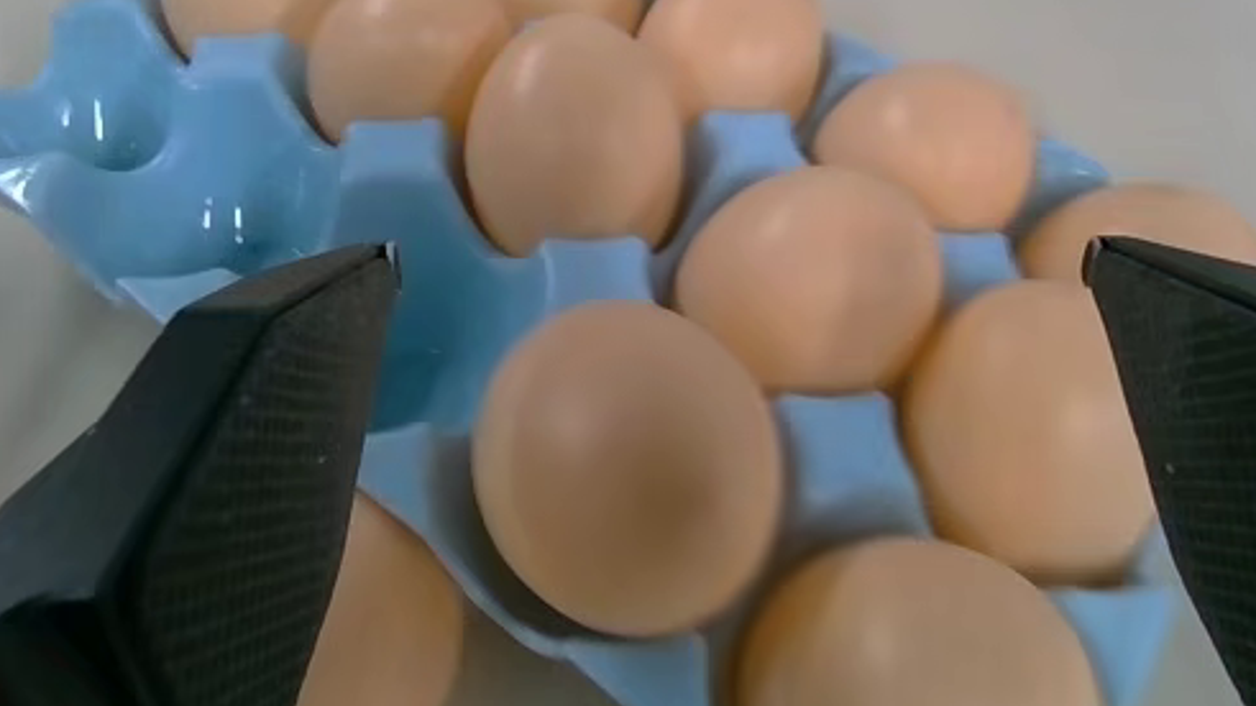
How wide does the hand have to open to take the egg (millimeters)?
45
